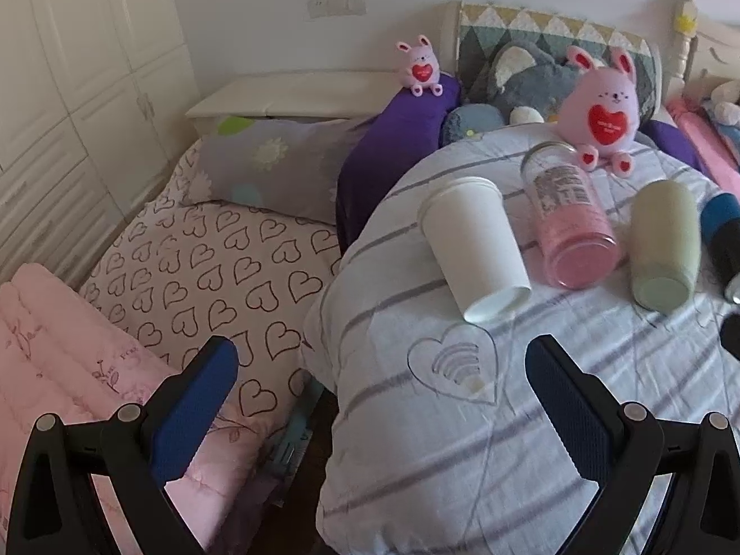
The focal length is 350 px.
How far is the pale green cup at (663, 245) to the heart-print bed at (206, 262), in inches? about 39.7 inches
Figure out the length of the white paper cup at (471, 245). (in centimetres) about 11.1 centimetres
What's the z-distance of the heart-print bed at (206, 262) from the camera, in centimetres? about 90.9 centimetres
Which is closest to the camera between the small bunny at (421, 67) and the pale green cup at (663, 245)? the pale green cup
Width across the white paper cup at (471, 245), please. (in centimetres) about 6.0 centimetres
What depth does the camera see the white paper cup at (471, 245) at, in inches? about 9.2 inches
